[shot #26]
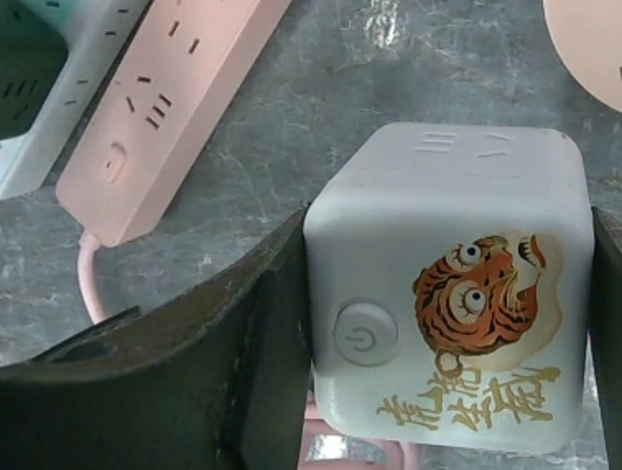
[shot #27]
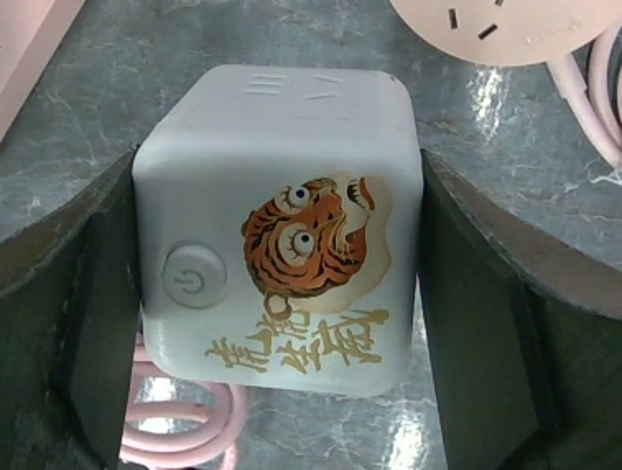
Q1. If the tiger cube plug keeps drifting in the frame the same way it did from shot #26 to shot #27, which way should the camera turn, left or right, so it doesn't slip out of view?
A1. left

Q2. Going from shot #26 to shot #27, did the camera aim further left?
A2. no

